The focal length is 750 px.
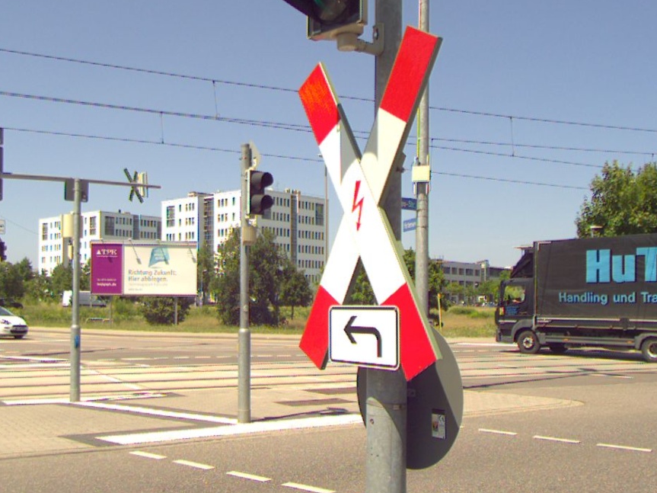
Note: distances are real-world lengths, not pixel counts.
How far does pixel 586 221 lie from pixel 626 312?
16863mm

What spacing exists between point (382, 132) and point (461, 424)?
22.3 feet

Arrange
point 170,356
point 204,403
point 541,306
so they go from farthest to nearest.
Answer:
point 541,306
point 170,356
point 204,403

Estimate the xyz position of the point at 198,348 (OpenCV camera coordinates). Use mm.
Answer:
(-4096, 3057, 23069)

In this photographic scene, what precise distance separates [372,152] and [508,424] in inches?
276

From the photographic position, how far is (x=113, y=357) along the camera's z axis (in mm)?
19554

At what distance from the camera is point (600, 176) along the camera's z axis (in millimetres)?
41456

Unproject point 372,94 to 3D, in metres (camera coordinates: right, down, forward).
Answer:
(0.15, -0.51, 2.70)

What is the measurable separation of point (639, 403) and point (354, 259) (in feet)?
30.9

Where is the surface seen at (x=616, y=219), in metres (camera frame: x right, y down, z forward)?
(14.52, -1.30, 40.65)

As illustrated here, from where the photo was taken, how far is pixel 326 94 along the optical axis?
3111 mm

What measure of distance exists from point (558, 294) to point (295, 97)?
24.1 m

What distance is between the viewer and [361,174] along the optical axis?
10.1 feet

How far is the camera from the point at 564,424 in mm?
9324

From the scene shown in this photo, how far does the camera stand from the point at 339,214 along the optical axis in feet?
10.7

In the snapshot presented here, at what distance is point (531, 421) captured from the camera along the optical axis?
31.2 ft

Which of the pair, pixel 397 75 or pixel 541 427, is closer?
pixel 397 75

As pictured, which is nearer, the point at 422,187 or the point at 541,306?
the point at 422,187

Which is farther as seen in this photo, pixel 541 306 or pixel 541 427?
pixel 541 306

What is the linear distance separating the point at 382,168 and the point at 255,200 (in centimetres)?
640

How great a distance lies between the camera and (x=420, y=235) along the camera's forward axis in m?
13.7

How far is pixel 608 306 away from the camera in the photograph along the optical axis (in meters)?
24.7

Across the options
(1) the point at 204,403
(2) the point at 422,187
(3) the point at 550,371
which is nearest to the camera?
(1) the point at 204,403
